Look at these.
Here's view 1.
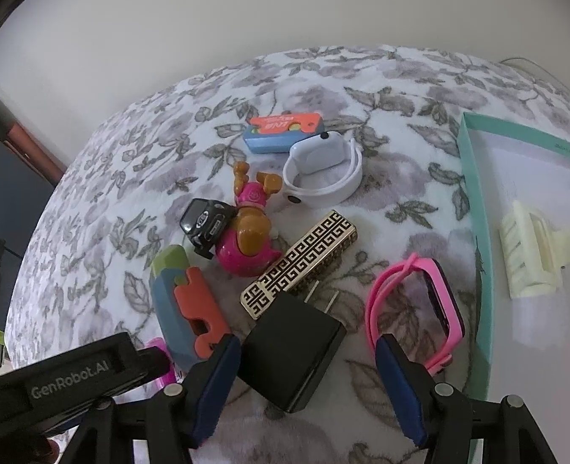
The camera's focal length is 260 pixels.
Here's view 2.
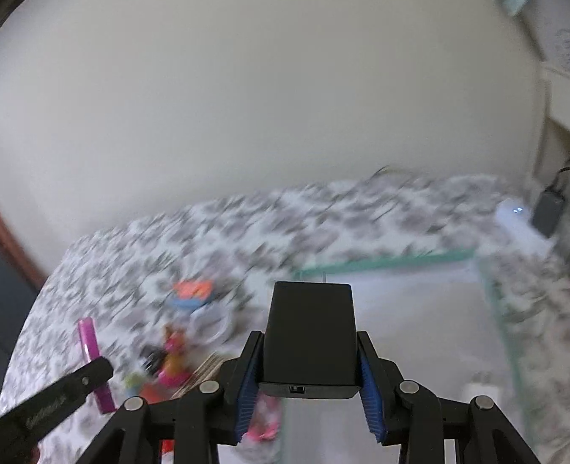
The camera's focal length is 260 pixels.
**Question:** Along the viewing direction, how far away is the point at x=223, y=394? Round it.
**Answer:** Roughly 0.07 metres.

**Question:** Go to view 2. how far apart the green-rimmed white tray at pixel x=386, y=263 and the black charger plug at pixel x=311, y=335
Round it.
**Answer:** approx 0.21 metres

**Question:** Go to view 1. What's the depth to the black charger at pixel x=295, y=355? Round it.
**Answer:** The camera is 0.11 metres from the black charger at pixel x=295, y=355.

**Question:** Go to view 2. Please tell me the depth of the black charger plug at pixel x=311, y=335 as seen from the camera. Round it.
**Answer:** Roughly 0.11 metres from the viewpoint.

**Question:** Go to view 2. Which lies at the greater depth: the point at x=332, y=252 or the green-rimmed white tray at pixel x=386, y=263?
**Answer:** The farther one is the point at x=332, y=252.

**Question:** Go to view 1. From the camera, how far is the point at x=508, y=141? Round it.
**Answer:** It's about 0.15 metres away.

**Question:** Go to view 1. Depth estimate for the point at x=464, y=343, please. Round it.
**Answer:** Estimated at 0.11 metres.

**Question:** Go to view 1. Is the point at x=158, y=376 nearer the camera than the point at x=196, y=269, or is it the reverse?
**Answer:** The point at x=158, y=376 is nearer.

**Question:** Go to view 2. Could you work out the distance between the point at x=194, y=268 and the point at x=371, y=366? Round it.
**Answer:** Around 0.37 metres, point to point.

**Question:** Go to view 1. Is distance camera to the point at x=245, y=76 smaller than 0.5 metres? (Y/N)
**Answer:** Y

